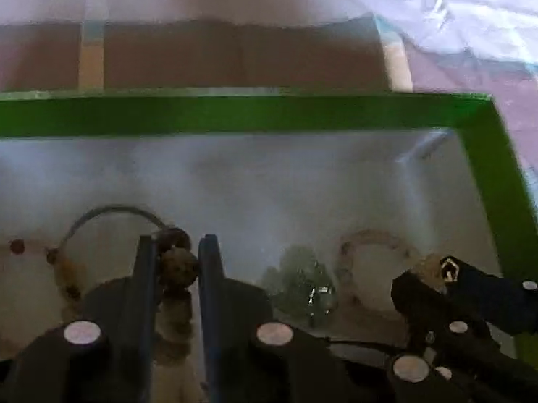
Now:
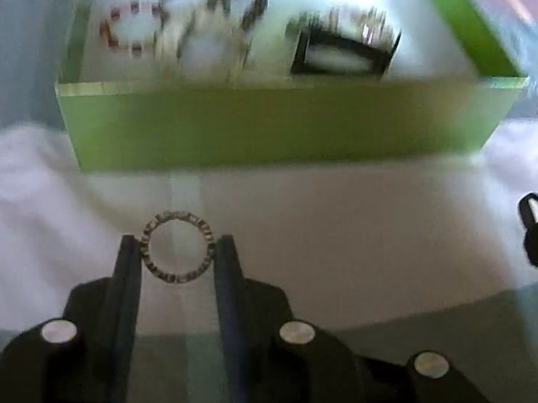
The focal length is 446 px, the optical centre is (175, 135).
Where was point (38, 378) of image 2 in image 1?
on the gripper
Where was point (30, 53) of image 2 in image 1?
out of view
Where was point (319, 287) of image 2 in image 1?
out of view
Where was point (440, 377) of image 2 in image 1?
on the gripper
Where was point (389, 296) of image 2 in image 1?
out of view
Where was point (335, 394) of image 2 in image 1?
on the gripper
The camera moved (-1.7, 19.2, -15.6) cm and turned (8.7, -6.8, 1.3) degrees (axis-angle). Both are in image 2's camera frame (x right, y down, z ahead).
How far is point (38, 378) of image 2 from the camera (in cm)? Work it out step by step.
In image 1: it moves with the camera, so can't triangulate
Estimated depth ≈ 6.5 cm
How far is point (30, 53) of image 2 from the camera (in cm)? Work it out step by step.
In image 1: out of view, so can't triangulate
Estimated depth ≈ 32.7 cm
